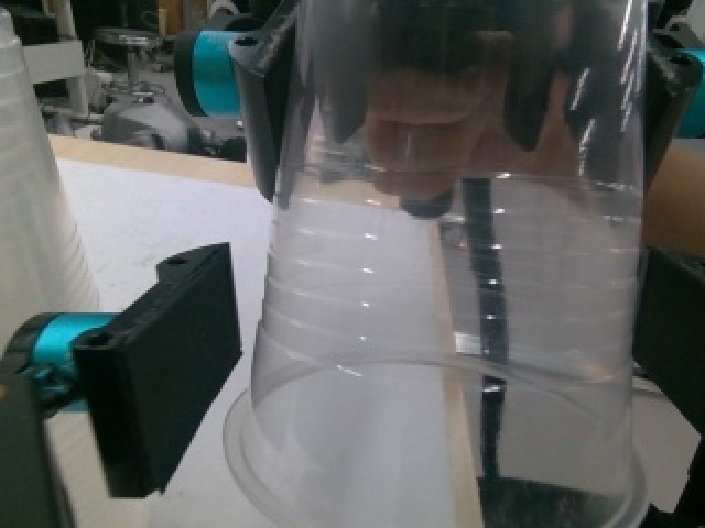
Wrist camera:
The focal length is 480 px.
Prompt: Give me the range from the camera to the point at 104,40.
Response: About 2849mm.

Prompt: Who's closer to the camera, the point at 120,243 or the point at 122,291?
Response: The point at 122,291.

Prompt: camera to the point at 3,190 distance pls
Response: About 113mm.

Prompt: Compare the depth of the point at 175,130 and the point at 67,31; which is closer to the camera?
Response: The point at 175,130.

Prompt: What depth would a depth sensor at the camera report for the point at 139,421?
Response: About 68mm.

